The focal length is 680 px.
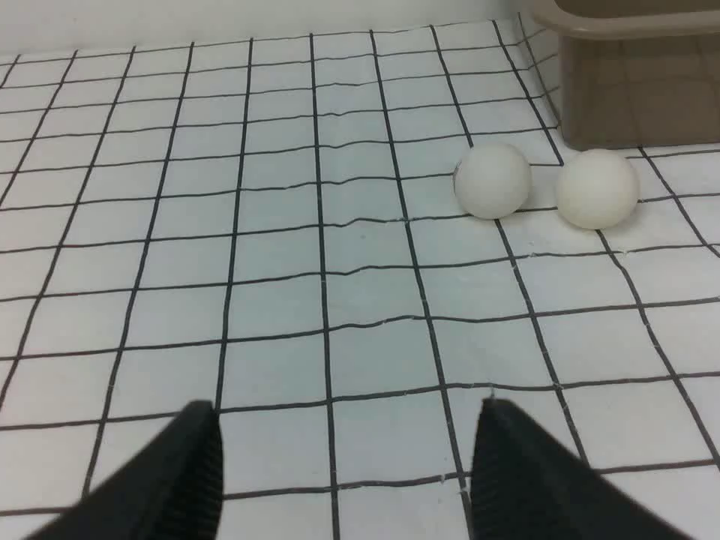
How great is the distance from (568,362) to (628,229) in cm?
9.8

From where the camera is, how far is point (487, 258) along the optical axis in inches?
13.47

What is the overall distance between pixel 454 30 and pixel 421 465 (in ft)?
1.255

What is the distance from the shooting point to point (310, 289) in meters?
0.332

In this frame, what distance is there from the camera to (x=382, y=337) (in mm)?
307

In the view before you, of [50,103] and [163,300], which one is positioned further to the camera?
[50,103]

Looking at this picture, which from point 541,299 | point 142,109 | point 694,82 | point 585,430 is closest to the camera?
point 585,430

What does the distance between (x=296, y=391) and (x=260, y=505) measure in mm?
53

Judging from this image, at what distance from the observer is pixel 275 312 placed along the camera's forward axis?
1.056ft

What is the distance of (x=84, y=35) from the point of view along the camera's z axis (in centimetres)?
53.6

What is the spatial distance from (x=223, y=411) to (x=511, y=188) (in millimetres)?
179

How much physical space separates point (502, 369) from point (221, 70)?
1.078ft

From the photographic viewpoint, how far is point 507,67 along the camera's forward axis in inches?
19.20

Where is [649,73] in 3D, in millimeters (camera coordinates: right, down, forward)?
(147, -100, 356)

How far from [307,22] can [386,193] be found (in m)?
0.221

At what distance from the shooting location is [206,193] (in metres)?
0.393

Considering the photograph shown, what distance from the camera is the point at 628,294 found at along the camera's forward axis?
319 millimetres

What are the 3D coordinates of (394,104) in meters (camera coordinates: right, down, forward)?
(0.023, -0.111, 0.458)

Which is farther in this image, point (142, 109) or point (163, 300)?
point (142, 109)

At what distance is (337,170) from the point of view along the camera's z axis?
0.405 meters

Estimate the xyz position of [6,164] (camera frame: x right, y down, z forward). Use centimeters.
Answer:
(-22.6, -6.8, 42.8)

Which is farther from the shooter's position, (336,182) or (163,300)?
(336,182)

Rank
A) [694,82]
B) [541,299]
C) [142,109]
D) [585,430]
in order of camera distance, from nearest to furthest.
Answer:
[585,430] < [541,299] < [694,82] < [142,109]
